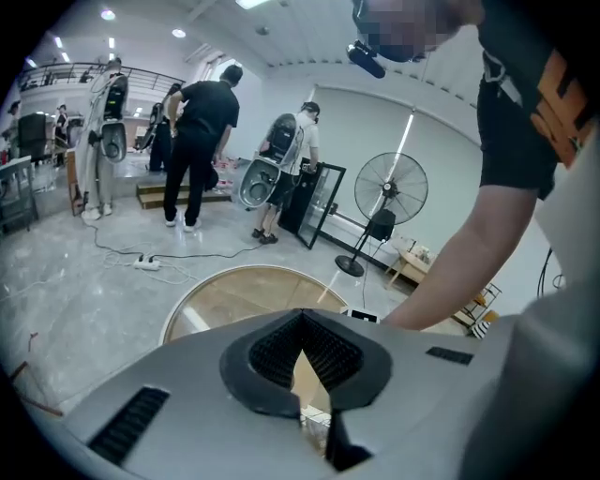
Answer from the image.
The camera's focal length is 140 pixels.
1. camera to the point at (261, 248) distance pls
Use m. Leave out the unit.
1.46
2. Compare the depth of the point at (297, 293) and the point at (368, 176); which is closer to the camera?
point at (297, 293)
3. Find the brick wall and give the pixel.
no brick wall in view
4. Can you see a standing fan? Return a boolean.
true
